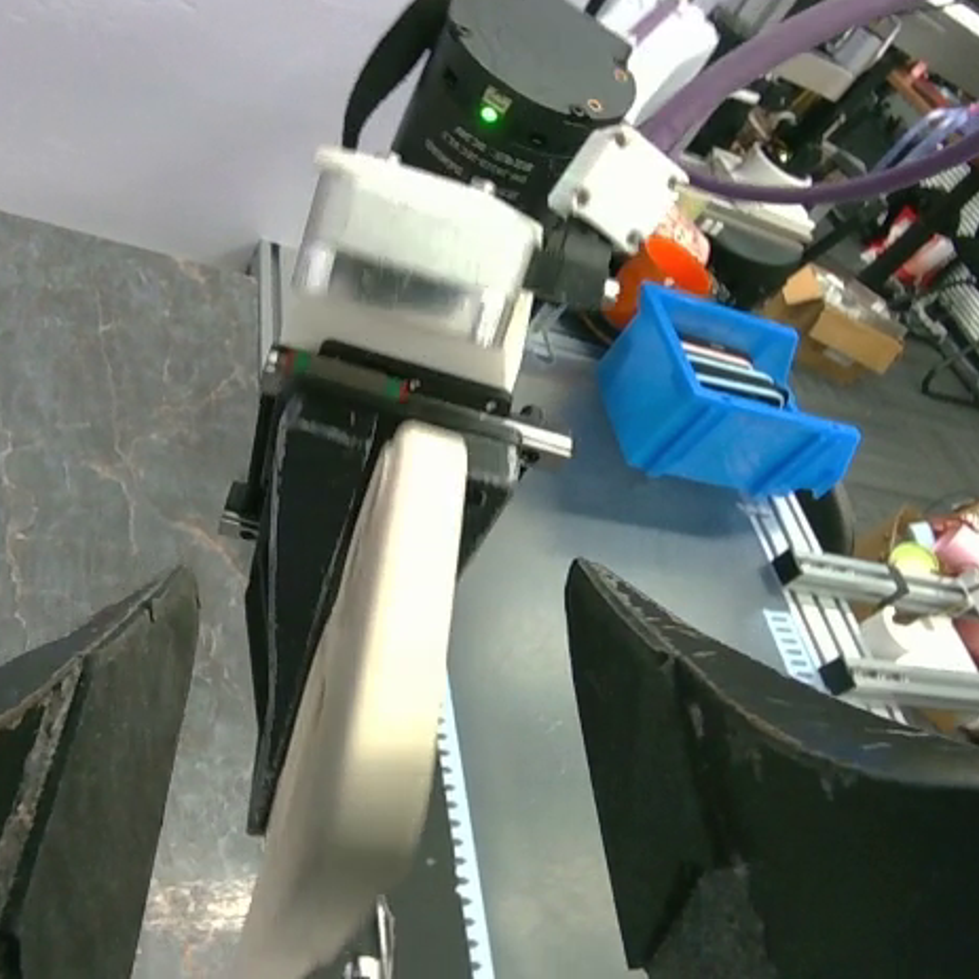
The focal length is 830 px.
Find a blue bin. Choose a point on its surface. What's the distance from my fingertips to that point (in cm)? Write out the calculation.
Where the fingertips would meet: pixel (381, 578), depth ≈ 14.9 cm
Blue bin: pixel (677, 428), depth ≈ 74.2 cm
Ahead = object depth - fingertip depth = 74.2 - 14.9 = 59.3 cm
Right of the fingertips ≈ 25.9 cm
Down from the fingertips ≈ -6.0 cm
Distance = √(ahead² + right² + down²) = √(59.3² + 25.9² + (-6.0)²) = 65.0 cm
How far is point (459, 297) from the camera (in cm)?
15.9
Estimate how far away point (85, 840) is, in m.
0.09
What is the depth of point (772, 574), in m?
0.79
